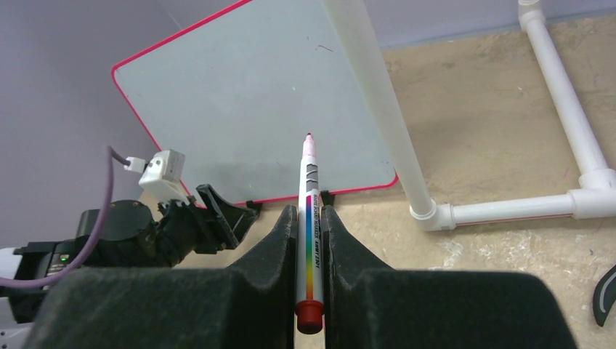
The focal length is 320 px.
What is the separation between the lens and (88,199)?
0.746 m

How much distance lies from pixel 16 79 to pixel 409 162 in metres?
0.782

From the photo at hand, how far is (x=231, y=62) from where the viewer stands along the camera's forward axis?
435 millimetres

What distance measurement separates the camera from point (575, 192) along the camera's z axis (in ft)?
1.135

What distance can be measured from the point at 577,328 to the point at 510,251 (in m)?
0.093

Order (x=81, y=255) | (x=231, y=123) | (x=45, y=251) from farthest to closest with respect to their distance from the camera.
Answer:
(x=231, y=123)
(x=45, y=251)
(x=81, y=255)

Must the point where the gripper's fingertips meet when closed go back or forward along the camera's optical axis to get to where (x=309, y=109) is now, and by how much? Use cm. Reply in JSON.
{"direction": "forward", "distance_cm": 28.9}

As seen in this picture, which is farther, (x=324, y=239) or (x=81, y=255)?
(x=81, y=255)

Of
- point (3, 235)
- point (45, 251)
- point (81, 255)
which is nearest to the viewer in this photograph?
point (81, 255)

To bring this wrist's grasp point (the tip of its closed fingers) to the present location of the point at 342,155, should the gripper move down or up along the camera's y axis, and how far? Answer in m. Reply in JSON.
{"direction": "up", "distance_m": 0.060}

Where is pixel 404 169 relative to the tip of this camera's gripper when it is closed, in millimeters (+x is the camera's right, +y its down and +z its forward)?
(96, -36, 180)

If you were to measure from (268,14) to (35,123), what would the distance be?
1.978 feet

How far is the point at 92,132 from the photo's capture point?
742 mm

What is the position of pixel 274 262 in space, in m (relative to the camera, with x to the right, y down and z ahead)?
(-0.010, 0.022, 0.082)

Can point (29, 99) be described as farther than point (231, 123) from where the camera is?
Yes

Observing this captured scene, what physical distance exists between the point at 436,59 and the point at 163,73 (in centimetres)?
48.5

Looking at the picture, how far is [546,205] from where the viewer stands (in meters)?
0.354

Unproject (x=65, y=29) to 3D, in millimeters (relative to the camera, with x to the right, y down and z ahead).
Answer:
(-549, -330, 687)

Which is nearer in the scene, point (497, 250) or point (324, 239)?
point (324, 239)

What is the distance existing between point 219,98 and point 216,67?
46mm

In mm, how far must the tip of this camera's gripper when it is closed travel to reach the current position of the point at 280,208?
431

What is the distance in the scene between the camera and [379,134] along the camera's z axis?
427 mm

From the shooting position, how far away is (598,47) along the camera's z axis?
461mm

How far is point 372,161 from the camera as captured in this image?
45.3 cm

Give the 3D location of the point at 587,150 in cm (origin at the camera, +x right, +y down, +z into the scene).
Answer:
(32.1, -3.3, 36.6)

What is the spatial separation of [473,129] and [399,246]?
21.6 centimetres

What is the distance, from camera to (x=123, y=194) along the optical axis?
801 millimetres
